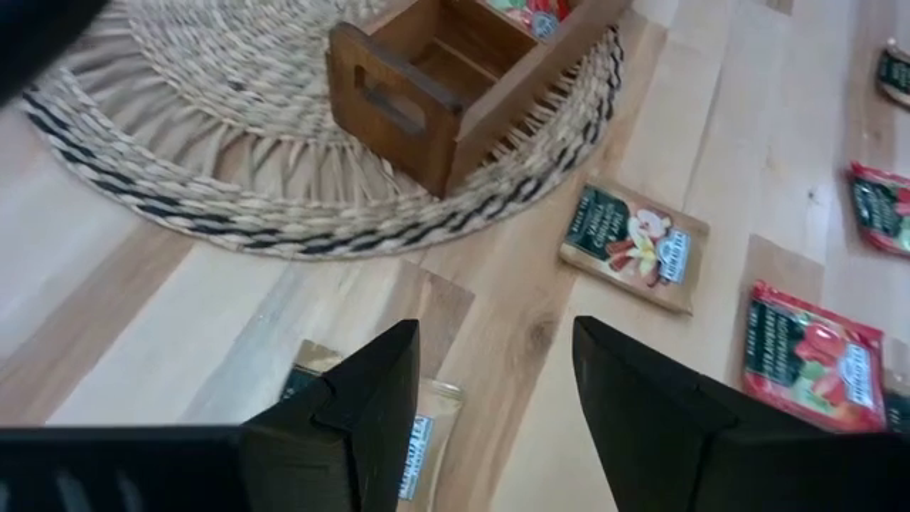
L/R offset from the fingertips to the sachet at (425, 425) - left: 0.9 inches
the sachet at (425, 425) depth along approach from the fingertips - 2.5 inches
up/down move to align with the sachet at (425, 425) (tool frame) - down: 3.1 inches
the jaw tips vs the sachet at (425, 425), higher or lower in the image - higher
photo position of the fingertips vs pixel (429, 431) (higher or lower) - higher
